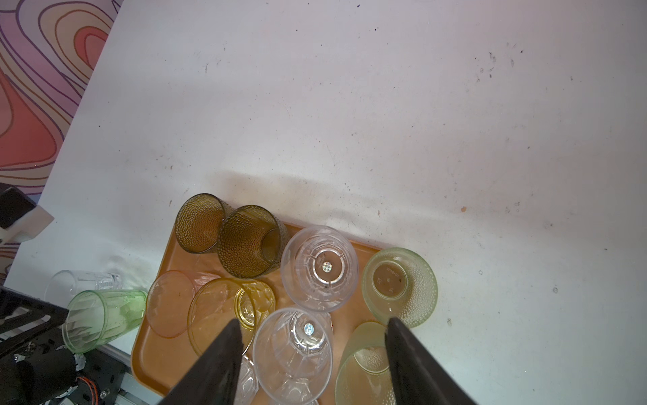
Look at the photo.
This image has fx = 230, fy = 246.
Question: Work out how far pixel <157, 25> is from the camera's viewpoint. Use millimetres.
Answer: 512 millimetres from the camera.

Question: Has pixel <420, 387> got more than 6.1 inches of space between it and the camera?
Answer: Nope

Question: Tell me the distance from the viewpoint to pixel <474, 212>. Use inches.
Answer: That's 11.8 inches.

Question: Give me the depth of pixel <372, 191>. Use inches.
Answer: Around 13.2 inches.

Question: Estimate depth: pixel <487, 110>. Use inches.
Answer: Close to 12.7 inches.

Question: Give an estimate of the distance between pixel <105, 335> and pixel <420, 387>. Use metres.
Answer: I get 0.407 metres.

